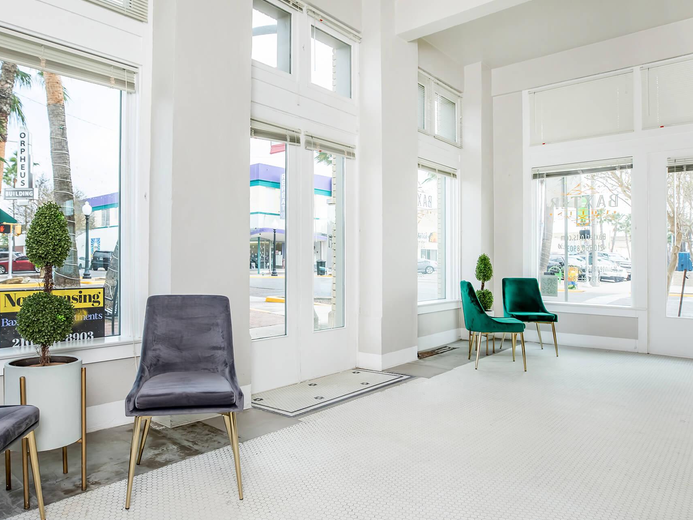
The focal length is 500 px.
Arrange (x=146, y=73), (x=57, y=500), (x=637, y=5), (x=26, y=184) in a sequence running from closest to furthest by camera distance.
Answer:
(x=57, y=500), (x=26, y=184), (x=146, y=73), (x=637, y=5)

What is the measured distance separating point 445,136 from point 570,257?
2340 millimetres

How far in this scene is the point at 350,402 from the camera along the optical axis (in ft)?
13.3

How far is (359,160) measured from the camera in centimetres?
546

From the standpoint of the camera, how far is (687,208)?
6228mm

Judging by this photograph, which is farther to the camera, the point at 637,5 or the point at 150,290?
the point at 637,5

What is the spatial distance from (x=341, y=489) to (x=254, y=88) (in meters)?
3.25

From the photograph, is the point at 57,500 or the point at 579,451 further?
the point at 579,451

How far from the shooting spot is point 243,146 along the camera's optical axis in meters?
3.85

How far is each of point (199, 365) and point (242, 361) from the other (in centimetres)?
101

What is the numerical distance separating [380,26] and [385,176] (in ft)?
5.20

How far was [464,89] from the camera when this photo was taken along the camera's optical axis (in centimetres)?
738

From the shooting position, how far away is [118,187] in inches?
133

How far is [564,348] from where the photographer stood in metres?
6.79

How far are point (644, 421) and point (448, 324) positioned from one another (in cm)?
340

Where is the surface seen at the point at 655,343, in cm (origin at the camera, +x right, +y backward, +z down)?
(371, -640, 101)

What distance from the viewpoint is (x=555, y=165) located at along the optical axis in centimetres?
709

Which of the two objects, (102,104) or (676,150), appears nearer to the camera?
(102,104)

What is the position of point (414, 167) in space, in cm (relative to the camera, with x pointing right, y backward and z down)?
(78, -588, -107)

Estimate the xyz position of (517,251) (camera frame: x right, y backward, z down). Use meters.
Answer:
(2.41, -7.32, -0.12)

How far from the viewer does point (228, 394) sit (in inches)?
91.2

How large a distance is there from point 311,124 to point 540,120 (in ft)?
12.8

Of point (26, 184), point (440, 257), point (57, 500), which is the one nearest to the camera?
point (57, 500)
